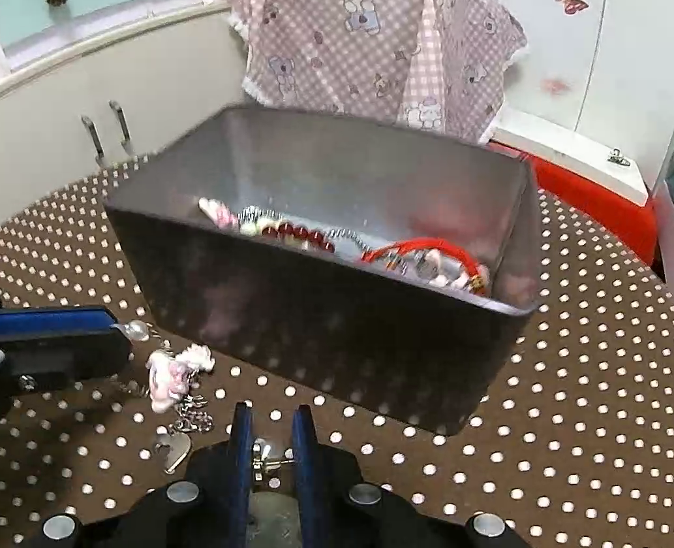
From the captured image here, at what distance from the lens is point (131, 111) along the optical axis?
2.294ft

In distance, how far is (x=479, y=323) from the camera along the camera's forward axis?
96 millimetres

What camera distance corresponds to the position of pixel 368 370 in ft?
0.418

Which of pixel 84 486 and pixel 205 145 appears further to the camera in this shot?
pixel 205 145

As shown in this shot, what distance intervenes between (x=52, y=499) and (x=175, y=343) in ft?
0.282

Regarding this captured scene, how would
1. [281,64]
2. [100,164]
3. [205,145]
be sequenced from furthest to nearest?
[281,64], [100,164], [205,145]

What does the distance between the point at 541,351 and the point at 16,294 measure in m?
0.278

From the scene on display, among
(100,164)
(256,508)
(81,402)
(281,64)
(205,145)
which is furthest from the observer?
(281,64)

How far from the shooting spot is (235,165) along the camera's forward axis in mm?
199

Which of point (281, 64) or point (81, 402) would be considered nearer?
point (81, 402)

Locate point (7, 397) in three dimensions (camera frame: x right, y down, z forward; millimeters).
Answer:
(-85, 31, 76)

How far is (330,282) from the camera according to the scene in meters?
0.107

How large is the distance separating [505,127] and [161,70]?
39.51 inches

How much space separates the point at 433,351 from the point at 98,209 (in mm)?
236

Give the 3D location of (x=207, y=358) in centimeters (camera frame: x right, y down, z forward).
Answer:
(-5.2, 3.4, 15.3)

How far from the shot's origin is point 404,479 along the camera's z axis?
0.124m

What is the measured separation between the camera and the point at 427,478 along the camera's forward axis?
0.410 ft

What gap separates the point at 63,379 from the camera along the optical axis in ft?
0.311

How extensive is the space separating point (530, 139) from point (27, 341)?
1321mm

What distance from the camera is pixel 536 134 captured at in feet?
3.797

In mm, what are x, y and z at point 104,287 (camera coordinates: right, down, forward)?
(-120, 5, 185)

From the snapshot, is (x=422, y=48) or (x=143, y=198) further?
(x=422, y=48)

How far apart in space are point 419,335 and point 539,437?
80 millimetres
